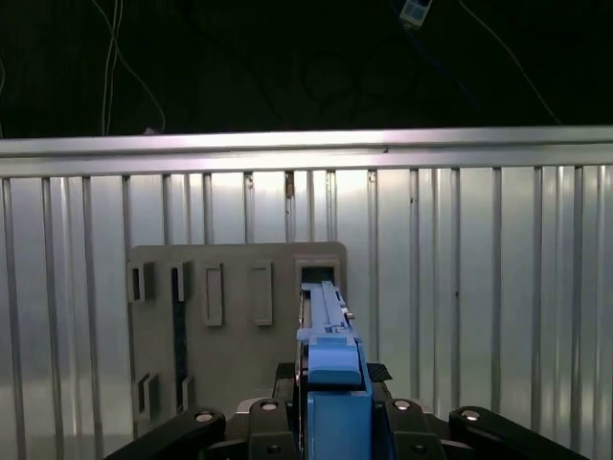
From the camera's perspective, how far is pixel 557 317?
37.1 cm

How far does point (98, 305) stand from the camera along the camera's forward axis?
37.5 centimetres

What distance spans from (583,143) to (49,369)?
1.871 ft

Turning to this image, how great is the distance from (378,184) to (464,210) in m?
0.09

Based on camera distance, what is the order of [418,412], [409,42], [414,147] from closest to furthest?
[418,412], [414,147], [409,42]

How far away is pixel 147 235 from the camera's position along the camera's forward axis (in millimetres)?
371

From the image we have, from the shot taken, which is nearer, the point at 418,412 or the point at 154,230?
the point at 418,412

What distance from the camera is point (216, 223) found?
37.0 centimetres

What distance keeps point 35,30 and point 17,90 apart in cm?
19.9

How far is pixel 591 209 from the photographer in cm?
36.5

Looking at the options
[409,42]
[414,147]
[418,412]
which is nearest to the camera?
[418,412]

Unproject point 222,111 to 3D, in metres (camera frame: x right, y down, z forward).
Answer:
(-0.257, -0.386, 1.195)

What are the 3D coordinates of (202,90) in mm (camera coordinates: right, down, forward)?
(-320, -453, 1193)

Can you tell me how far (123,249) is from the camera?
37.2cm

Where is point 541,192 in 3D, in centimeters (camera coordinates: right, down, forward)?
(23.0, -4.1, 36.5)

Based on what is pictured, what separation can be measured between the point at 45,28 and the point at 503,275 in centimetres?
148.5

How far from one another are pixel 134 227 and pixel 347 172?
0.21 metres

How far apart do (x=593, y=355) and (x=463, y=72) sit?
1031 mm

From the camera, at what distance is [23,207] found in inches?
14.61

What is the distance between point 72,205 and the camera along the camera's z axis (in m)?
0.37

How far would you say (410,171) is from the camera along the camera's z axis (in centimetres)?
37.0

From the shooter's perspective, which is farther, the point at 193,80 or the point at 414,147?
the point at 193,80

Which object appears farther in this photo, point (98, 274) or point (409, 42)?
point (409, 42)
